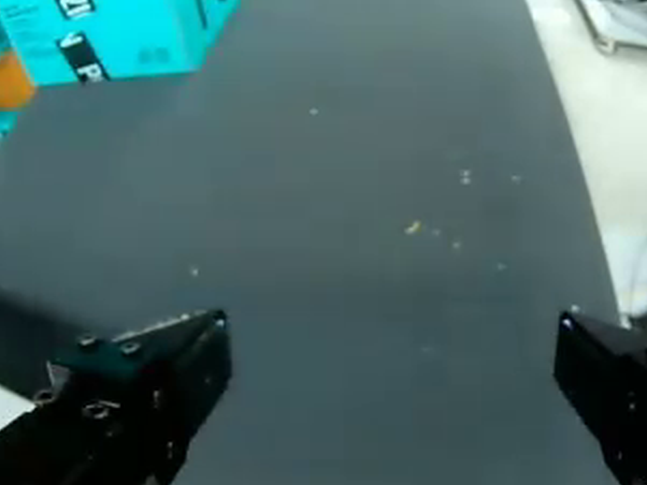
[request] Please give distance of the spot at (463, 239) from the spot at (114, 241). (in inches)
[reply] Roughly 11.6 in.
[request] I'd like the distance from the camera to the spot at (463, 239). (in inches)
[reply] Roughly 13.1 in.
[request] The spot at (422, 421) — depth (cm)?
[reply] Roughly 26.8 cm.
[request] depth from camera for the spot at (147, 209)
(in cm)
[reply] Roughly 39.1 cm.
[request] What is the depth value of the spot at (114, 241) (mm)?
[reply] Roughly 376 mm.
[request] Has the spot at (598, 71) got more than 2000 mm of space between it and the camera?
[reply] No.
